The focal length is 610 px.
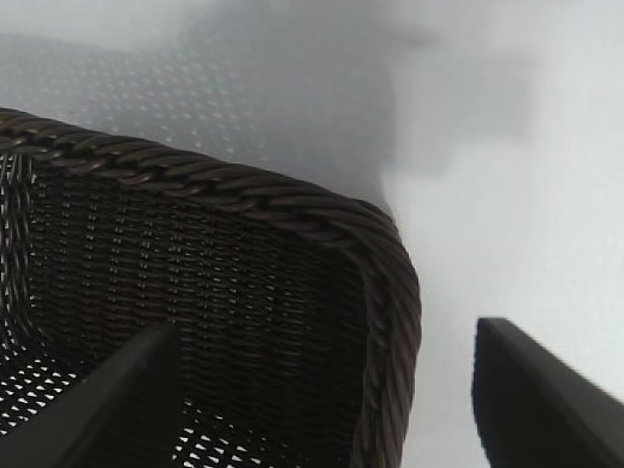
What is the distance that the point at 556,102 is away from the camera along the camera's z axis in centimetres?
25.0

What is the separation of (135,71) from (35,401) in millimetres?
181

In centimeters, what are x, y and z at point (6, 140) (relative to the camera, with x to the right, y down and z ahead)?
(-10.9, -3.4, 22.2)

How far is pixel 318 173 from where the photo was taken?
0.290 metres

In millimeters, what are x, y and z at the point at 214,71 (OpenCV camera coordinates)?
(-48, -81, 304)

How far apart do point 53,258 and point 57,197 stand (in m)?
0.034

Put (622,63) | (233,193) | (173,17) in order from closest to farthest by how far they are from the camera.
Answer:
1. (233,193)
2. (622,63)
3. (173,17)

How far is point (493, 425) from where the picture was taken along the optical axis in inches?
4.43

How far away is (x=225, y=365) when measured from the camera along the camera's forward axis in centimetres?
31.5

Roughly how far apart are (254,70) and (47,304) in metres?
0.180

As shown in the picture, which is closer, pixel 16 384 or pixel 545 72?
pixel 545 72

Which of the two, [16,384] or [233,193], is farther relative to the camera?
[16,384]

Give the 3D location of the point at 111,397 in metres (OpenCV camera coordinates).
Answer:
(-0.029, 0.023, 0.090)

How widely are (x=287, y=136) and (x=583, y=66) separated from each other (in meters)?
0.131

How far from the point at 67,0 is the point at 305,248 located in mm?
189

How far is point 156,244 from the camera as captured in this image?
12.68 inches

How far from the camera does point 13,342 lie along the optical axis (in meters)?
0.357

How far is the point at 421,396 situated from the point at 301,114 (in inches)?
5.56

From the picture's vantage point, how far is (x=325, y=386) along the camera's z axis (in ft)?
0.971

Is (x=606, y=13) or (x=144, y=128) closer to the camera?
(x=606, y=13)

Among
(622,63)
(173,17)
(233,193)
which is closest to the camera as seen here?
(233,193)

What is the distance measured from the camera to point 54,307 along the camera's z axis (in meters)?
0.352

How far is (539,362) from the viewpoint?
0.099 meters
